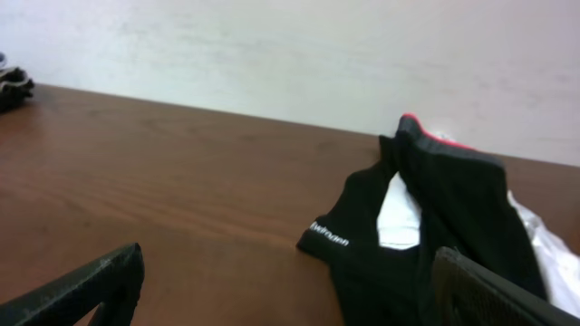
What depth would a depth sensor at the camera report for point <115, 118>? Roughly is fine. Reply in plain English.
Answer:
Point <115, 118> has a depth from the camera of 55 centimetres.
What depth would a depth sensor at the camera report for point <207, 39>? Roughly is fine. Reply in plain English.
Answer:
In this image, the depth of point <207, 39> is roughly 57 centimetres.
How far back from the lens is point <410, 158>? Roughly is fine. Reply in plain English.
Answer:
Point <410, 158> sits 45 centimetres from the camera.
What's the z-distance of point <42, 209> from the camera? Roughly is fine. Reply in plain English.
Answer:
The estimated depth of point <42, 209> from the camera is 33 centimetres.
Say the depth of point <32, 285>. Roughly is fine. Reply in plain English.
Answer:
Along the camera's viewing axis, point <32, 285> is 25 centimetres out.
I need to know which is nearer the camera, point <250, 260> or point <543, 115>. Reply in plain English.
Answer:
Checking point <250, 260> against point <543, 115>, the one with less depth is point <250, 260>.
